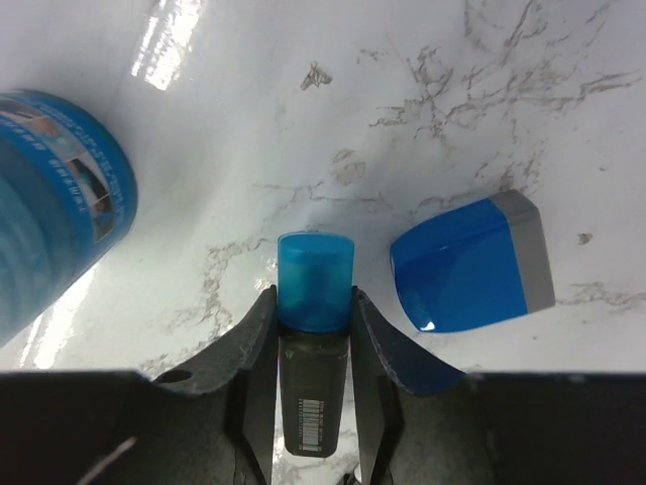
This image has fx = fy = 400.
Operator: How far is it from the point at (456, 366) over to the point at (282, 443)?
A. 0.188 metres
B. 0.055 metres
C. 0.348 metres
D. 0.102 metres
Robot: D
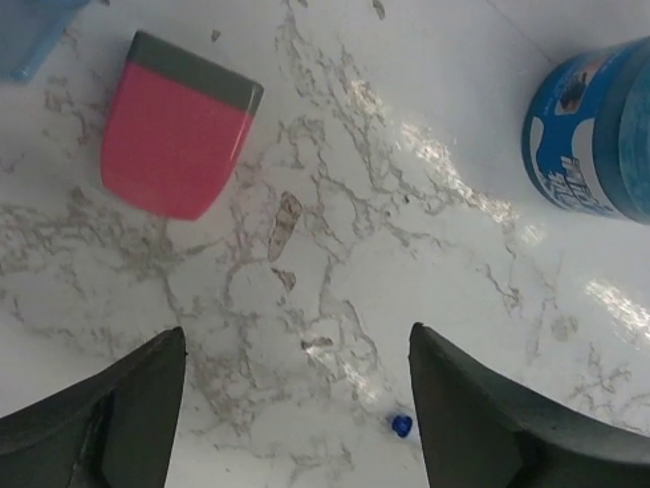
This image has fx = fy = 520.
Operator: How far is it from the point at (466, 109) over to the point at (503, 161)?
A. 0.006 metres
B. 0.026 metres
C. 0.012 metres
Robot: B
